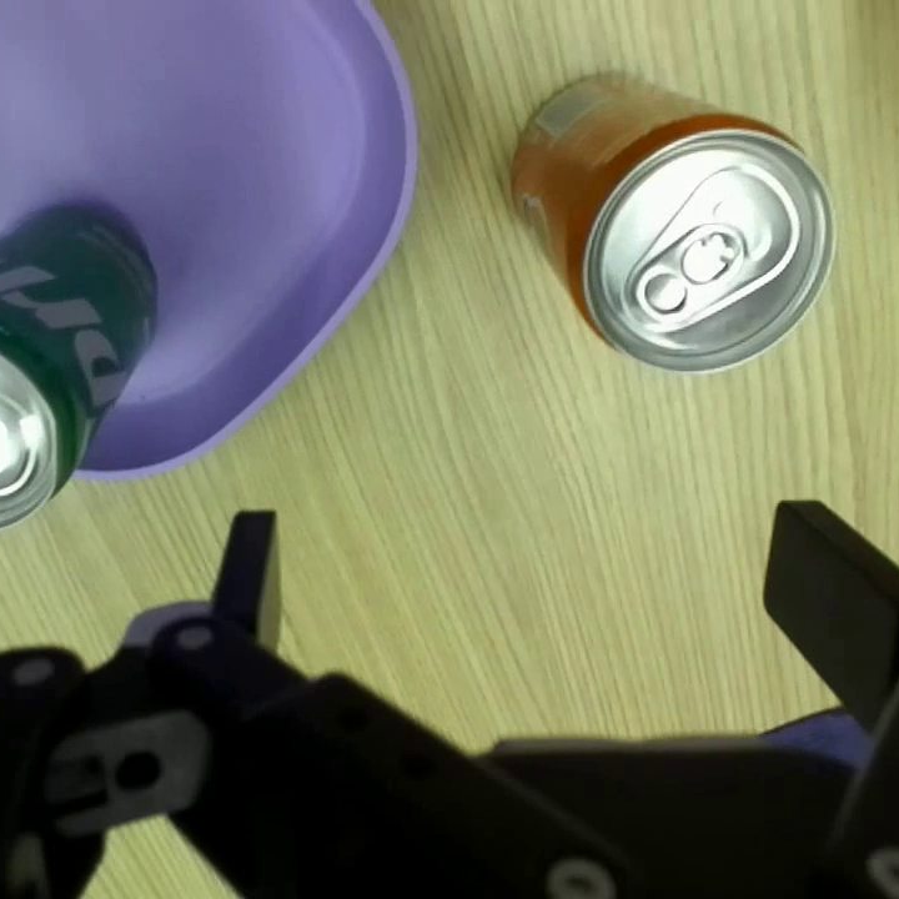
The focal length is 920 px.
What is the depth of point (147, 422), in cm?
31.7
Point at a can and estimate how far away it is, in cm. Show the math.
Pixel: (669, 195)
Opposite edges: (623, 350), (709, 107)
Size in pixels = √((709 - 623)² + (350 - 107)²) = 258 px
Physical size ≈ 5.4 cm
Distance = focal length · physical size / size in pixels = 920 · 5.4 / 258 = 19.3 cm
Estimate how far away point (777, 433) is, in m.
0.33
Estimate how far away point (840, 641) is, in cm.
13.8
